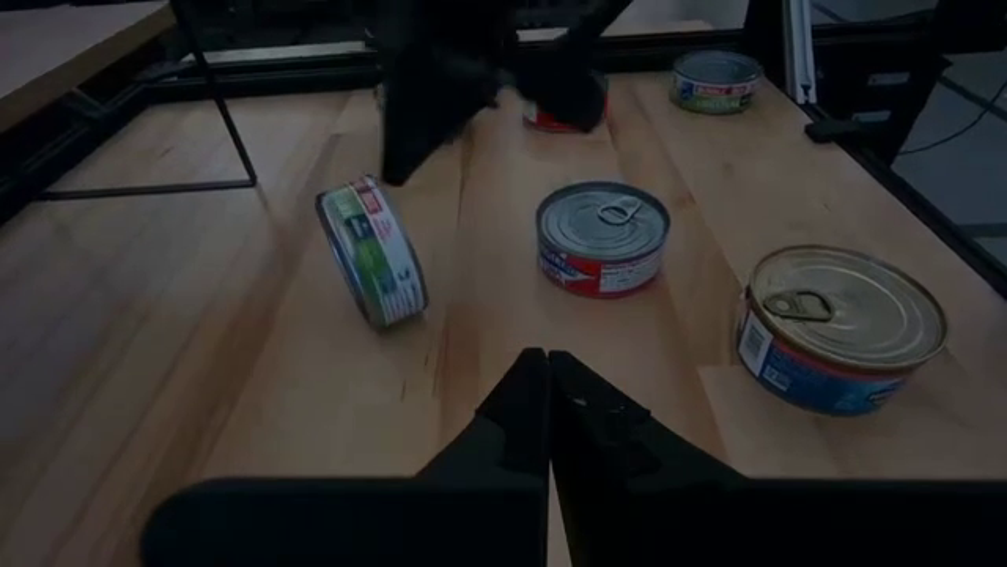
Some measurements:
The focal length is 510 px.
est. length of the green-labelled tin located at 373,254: 8.1 centimetres
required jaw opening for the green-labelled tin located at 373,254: 3.9 centimetres
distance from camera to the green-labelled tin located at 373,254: 25.9 centimetres
